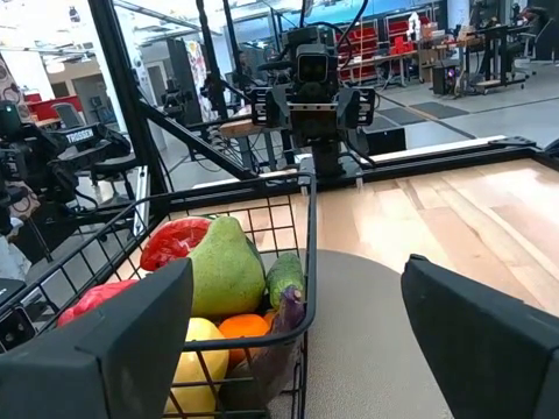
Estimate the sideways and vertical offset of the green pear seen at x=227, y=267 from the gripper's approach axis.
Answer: 5.1 cm left; 11.1 cm down
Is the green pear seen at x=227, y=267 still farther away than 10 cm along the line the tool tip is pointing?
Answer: yes
